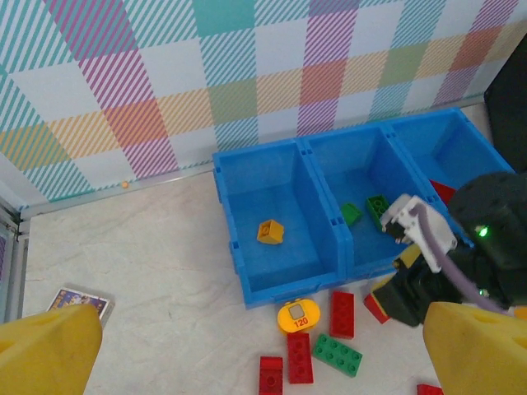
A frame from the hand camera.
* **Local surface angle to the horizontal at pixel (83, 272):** 0°
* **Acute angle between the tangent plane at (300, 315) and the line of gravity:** 89°
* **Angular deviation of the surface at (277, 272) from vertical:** 89°
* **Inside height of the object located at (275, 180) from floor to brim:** 111mm
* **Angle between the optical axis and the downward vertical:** 34°
